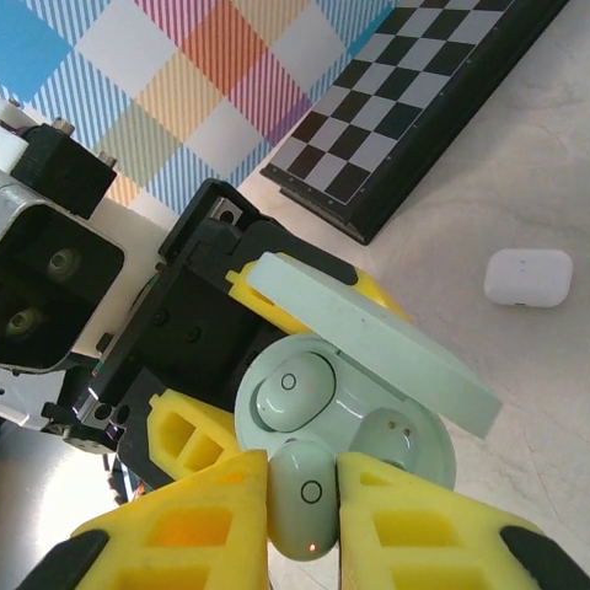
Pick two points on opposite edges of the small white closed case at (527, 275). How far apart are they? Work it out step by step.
Physical span ≈ 4.3 cm
Edges: (525, 305), (530, 249)
Apparent span = √((530 − 525)² + (305 − 249)²) = 56 px
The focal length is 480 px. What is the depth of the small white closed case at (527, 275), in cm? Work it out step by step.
Distance = focal length × physical span ÷ apparent span = 480 × 4.3 ÷ 56 = 36.9 cm
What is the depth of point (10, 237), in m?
0.104
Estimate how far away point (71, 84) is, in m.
0.582
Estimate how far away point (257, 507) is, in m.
0.070
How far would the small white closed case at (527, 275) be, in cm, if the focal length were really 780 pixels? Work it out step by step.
Distance = focal length × physical span ÷ apparent span = 780 × 4.3 ÷ 56 = 59.9 cm
